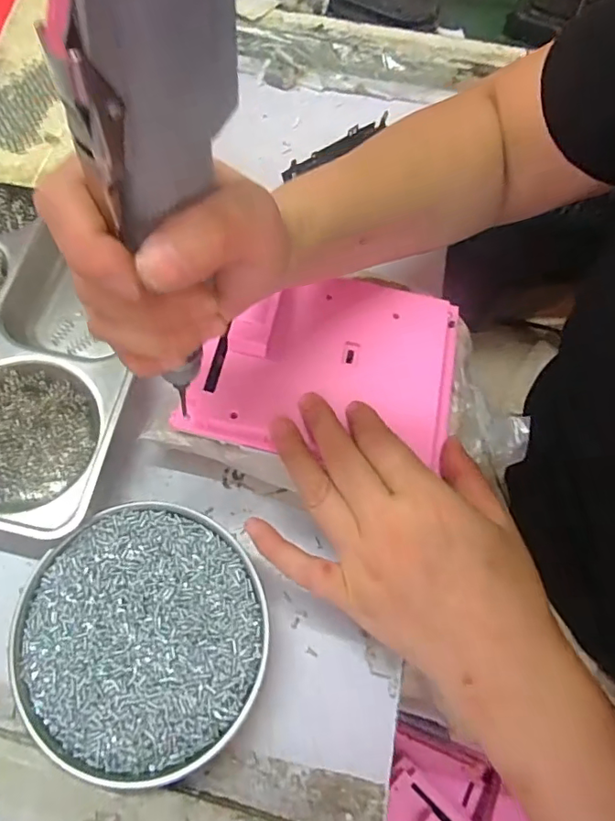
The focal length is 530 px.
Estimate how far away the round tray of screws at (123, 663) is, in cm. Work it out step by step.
Opposite edges: (139, 502), (139, 791)
Real size ≈ 15.9 cm
Size in pixels = 791 − 502 = 289 px
Depth = focal length × real size ÷ size in pixels = 530 × 15.9 ÷ 289 = 29.2 cm
